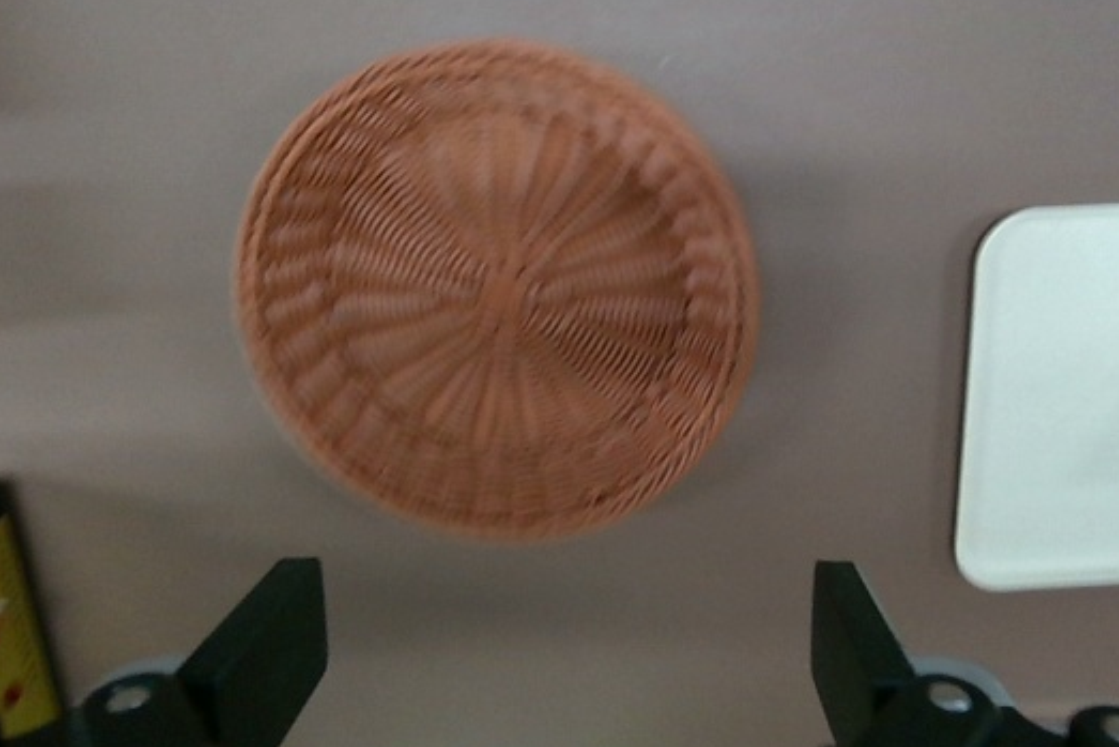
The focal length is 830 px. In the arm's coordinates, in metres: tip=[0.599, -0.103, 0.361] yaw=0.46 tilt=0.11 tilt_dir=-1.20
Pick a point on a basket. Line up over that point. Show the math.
Basket: at (499, 290)
Where the gripper would land: (617, 239)
Error right in the picture ≈ -0.073 m
Error up in the picture ≈ -0.031 m
Picture right, in the arm's axes = (cos(yaw), sin(yaw)) = (cos(0.46), sin(0.46)) = (0.896, 0.444)
Picture up, in the arm's axes = (-sin(yaw), cos(yaw)) = (-0.444, 0.896)
Move = error right * picture right + error up * picture up = -0.073 * (0.896, 0.444) + (-0.031) * (-0.444, 0.896) = (-0.052, -0.060) m
Goal = tip + move = (0.599, -0.103) + (-0.052, -0.060) = (0.547, -0.163) m
Length of the move = sqrt((-0.052)^2 + (-0.060)^2) = 0.079 m
Already lined up (within 0.02 m)? 0.079 >= 0.02, so no
